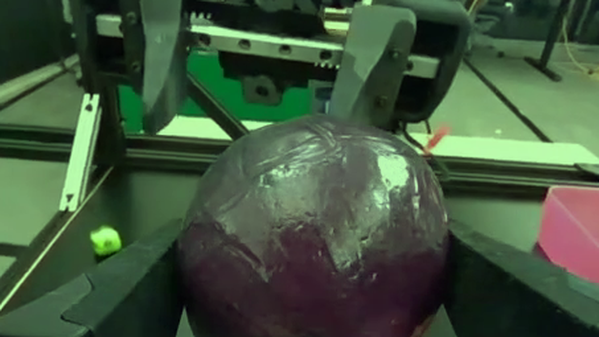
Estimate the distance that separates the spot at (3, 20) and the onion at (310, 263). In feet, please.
A straight line from the spot at (3, 20) to the onion at (310, 263) would be 11.1 ft long.
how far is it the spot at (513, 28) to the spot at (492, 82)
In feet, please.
Between the spot at (513, 28) and the spot at (492, 82), the distance is 2.8 ft.
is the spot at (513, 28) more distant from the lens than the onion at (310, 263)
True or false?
True
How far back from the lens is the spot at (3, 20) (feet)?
The spot at (3, 20) appears at a camera distance of 8.9 ft.
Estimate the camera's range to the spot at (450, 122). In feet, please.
The depth of the spot at (450, 122) is 9.4 ft.
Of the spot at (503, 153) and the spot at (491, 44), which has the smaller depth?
Between the spot at (503, 153) and the spot at (491, 44), the one that comes first in depth is the spot at (503, 153).
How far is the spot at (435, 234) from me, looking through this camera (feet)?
The z-distance from the camera to the spot at (435, 234) is 0.3 ft.
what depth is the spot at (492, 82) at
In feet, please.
The spot at (492, 82) has a depth from the camera of 12.0 ft.
